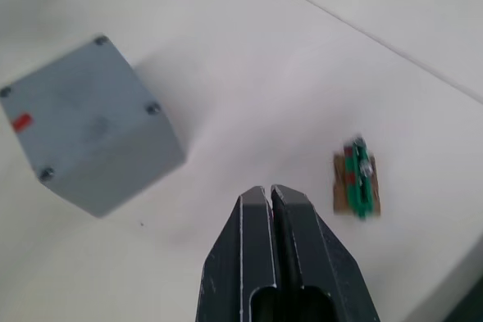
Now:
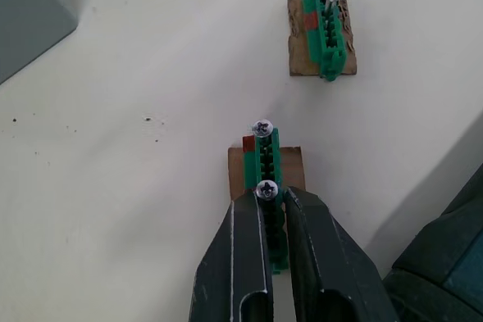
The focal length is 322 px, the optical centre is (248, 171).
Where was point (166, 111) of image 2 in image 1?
hidden
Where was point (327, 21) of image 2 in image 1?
[362, 183]
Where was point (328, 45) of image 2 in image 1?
[361, 197]
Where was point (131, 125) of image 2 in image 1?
hidden
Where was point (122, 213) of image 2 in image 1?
hidden
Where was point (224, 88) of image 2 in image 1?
hidden
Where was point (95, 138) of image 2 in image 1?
[196, 244]
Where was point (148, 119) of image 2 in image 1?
hidden
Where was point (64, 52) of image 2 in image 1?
[175, 176]
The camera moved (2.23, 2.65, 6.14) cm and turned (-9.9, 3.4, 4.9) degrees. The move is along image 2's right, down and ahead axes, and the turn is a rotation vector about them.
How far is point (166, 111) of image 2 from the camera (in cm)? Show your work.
Same point in image 1: hidden, so can't triangulate
Estimated depth ≈ 12.8 cm
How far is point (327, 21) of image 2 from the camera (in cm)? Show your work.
Same point in image 1: (362, 183)
Lens distortion: small
With the camera's turn undone = (362, 183) rotated by (9.9, -3.4, -4.9) degrees = (340, 118)
Shift in y = 118 − 21 = 97 px
Pixels from centre = 118 − 171 = -53 px
Depth = (focal length × move down − pixels from centre × move ahead) ÷ shift = (322 × 2.65 − (-53) × 6.14) ÷ 97 = (853.3 − (-325.42)) ÷ 97 = 1178.72 ÷ 97 = 12.2 cm
